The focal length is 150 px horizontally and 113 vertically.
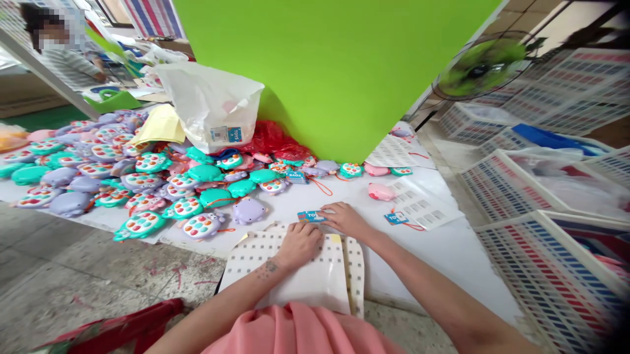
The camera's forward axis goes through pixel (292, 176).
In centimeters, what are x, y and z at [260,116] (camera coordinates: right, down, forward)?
(-10.3, -25.6, 49.6)

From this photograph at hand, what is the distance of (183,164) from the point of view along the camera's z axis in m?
0.479

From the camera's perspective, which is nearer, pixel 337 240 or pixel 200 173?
pixel 337 240

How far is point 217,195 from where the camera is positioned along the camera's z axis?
0.442 metres

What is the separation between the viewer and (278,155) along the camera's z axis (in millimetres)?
540

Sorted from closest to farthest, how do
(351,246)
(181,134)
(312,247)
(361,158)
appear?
1. (312,247)
2. (351,246)
3. (181,134)
4. (361,158)

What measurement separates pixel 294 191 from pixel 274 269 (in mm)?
268

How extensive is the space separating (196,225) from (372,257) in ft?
1.442

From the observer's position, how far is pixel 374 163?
1.910ft

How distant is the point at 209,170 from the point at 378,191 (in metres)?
0.524

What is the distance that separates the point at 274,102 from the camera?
1.542ft

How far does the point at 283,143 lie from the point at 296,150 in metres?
0.059

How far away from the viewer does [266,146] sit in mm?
535

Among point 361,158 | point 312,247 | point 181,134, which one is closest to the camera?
point 312,247

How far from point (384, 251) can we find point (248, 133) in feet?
1.794

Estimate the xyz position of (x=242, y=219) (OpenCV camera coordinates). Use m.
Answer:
(-0.130, 0.150, 0.400)

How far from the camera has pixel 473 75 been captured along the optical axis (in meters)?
1.062

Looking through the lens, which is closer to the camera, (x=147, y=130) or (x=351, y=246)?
(x=351, y=246)

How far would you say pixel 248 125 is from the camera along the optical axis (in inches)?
18.95

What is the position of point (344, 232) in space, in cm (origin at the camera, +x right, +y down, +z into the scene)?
(12.1, 17.7, 35.9)

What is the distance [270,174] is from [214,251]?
0.965ft

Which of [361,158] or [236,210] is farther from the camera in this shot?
[361,158]

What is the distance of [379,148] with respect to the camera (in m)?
0.658
